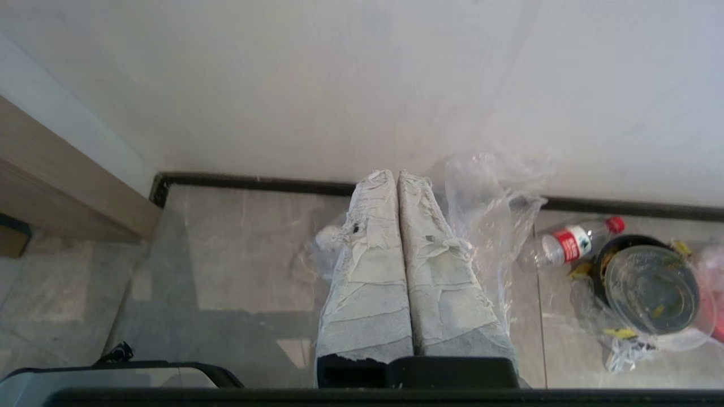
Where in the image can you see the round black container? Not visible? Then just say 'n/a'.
<650, 282>
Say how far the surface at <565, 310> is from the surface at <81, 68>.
approx. 89.0 centimetres
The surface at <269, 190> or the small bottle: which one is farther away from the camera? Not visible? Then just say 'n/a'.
the surface at <269, 190>
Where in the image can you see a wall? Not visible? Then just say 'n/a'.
<362, 85>
